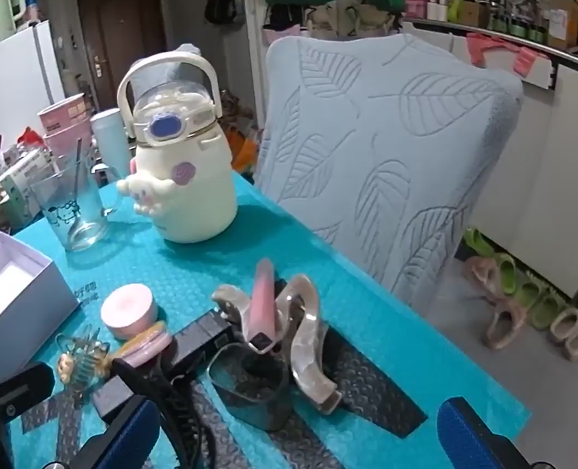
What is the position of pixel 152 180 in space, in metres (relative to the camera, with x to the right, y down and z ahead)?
(-0.121, -0.052, 0.285)

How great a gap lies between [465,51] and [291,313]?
4.747ft

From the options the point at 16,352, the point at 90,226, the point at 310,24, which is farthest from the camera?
the point at 310,24

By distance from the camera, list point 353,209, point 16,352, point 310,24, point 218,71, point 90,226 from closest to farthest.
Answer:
point 16,352
point 90,226
point 353,209
point 310,24
point 218,71

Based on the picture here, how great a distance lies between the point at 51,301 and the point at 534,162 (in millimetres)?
1497

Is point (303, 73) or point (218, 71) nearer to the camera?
point (303, 73)

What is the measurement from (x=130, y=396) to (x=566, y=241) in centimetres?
151.1

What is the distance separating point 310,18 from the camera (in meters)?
1.766

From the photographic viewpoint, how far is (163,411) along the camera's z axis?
0.565 ft

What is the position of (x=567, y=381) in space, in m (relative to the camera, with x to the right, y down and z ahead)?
(1.029, 0.479, 0.837)

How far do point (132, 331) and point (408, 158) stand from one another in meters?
0.334

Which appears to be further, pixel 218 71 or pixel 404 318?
pixel 218 71

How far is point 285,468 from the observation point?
0.528 ft

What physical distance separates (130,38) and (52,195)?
12.677 feet

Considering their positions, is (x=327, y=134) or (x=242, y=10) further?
(x=242, y=10)

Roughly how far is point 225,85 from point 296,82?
7.680 ft

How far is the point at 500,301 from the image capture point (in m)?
1.116

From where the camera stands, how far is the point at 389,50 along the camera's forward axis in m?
0.422

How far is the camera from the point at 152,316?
259mm

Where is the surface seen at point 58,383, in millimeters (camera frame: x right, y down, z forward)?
(-199, 114, 217)

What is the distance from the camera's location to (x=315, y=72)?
497mm

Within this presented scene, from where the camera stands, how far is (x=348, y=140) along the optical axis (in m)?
0.452

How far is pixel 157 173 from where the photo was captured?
0.964 ft
